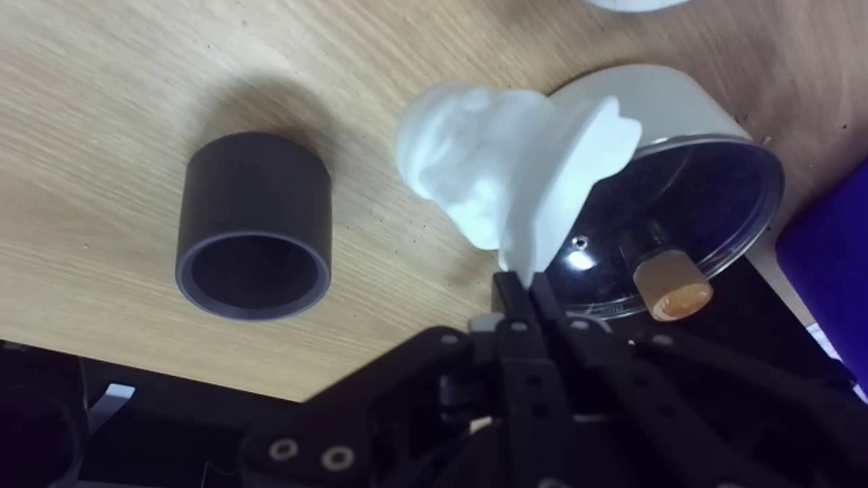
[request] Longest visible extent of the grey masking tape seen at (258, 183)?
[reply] 4.6 inches
